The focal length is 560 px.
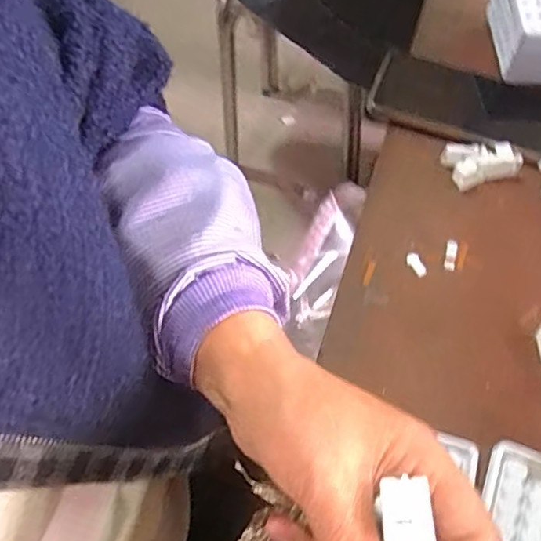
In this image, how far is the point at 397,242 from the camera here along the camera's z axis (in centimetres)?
41.3

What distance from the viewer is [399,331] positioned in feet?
1.254

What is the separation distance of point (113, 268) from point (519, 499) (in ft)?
0.838

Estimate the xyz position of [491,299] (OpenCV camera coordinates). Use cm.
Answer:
(16.4, 2.2, 39.4)

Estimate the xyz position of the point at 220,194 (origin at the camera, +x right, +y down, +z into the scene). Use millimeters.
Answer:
(-24, -41, 320)

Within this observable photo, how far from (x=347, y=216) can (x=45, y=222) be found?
71.5cm

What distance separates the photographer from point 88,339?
0.835 feet

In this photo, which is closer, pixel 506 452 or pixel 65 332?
pixel 65 332

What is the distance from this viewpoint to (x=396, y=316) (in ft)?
1.269

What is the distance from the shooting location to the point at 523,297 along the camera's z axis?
0.390 meters

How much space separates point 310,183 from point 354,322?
1.067 meters

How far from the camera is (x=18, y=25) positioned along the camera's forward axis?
228 mm

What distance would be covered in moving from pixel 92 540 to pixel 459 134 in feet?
1.293

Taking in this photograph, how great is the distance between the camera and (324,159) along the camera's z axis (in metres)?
1.443

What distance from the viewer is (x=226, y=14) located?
114.4 centimetres

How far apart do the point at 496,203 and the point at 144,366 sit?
1.004ft

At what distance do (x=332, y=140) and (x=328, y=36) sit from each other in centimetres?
61.2

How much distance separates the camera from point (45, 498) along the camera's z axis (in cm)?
28.8

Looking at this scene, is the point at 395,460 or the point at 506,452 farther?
the point at 506,452

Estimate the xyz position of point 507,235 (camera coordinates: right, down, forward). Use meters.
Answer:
(0.187, -0.027, 0.420)
